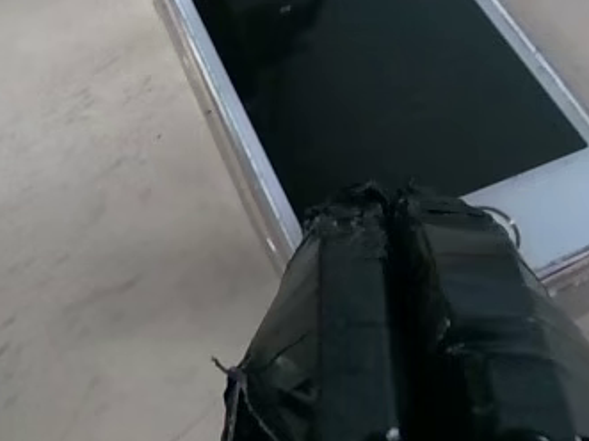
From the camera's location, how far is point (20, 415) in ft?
0.338

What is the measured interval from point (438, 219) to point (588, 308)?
3.2 cm

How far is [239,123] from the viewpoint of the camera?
0.370 feet

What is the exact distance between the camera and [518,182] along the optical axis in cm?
10.5

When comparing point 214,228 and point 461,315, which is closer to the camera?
point 461,315

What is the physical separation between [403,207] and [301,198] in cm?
2.4

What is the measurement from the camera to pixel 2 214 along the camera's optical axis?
0.386 feet

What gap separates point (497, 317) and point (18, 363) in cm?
7.3

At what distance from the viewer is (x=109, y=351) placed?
0.105 m

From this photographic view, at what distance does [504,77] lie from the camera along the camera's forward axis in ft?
0.372

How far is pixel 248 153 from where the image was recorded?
4.34 inches

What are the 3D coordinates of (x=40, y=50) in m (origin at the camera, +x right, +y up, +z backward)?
(-0.048, 0.032, -0.131)

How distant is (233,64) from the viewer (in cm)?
11.8

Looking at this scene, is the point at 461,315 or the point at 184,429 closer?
the point at 461,315

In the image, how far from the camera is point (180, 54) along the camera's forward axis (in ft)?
0.410

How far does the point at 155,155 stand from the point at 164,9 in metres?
0.030

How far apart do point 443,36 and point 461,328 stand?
2.73 inches

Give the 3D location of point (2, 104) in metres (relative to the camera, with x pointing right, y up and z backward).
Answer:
(-0.053, 0.021, -0.127)

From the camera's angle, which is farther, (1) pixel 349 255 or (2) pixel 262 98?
(2) pixel 262 98

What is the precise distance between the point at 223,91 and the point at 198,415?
51 millimetres

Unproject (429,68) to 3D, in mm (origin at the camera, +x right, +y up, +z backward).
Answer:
(23, 25, -115)
